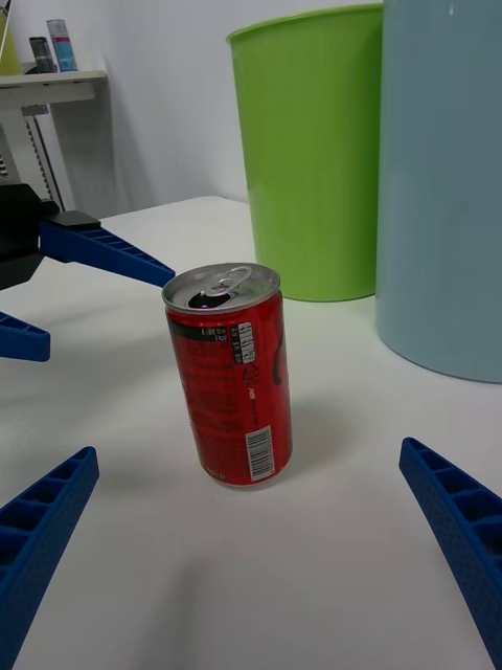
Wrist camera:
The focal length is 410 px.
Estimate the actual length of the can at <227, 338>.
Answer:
109 mm
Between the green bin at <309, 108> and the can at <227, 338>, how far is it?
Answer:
233 mm
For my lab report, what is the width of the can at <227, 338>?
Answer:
48 mm
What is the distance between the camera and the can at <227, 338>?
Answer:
164 mm
